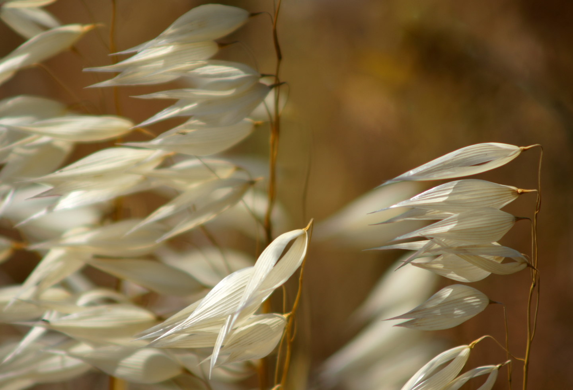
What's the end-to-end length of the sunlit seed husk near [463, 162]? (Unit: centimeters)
2.2 centimetres
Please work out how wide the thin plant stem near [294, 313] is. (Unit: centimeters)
0.1 centimetres
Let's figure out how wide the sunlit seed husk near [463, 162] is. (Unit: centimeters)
0.4 centimetres
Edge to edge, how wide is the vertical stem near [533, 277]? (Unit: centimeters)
0.1 centimetres
